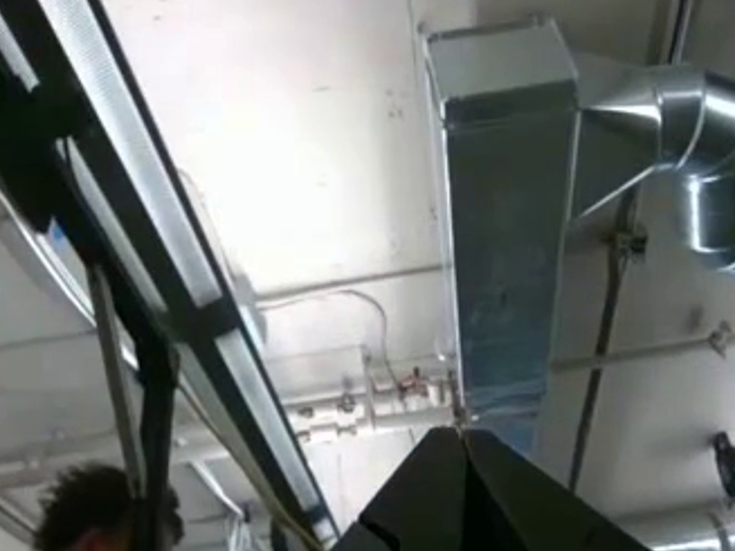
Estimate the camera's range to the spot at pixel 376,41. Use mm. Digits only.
2199
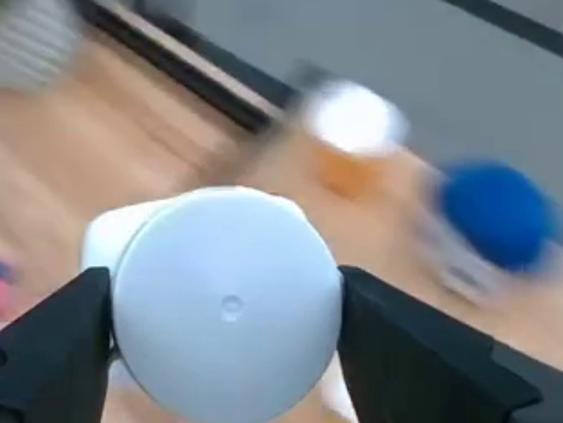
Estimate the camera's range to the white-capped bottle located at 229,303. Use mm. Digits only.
99
